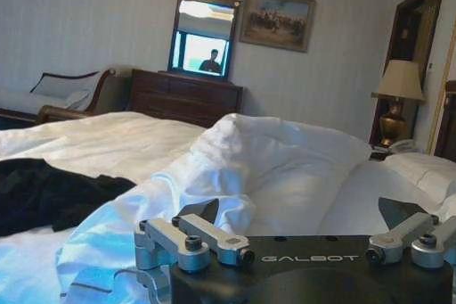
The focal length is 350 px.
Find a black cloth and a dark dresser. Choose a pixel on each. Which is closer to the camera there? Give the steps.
Black cloth: at (36, 195), depth ≈ 69.1 cm
Dark dresser: at (165, 95), depth ≈ 365.9 cm
Compare the depths: 69.1 < 365.9
Closer to the camera: black cloth
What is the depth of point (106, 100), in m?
3.563
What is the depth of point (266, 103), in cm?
415.5
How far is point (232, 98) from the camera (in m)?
3.671
